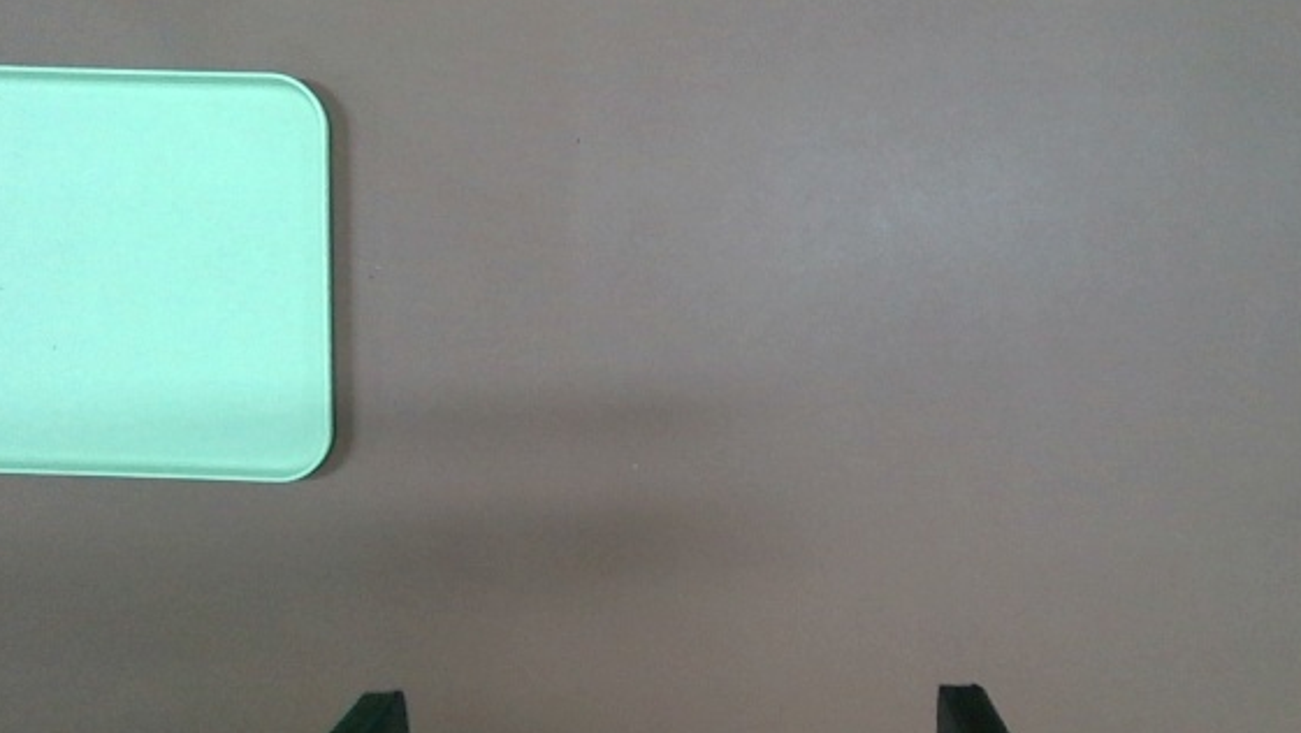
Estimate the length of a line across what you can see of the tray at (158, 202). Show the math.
Actual span: about 26.7 cm
Opposite edges: (158, 73), (158, 476)
Apparent span = 476 - 73 = 403 px
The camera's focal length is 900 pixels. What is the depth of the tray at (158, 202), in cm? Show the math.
Depth = focal length * actual span / apparent span = 900 * 26.7 / 403 = 59.6 cm
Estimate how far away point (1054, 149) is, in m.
0.57
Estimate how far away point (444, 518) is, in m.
0.61
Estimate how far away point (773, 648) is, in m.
0.61
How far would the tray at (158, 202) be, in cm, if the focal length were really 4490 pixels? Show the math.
Depth = focal length * actual span / apparent span = 4490 * 26.7 / 403 = 297.5 cm
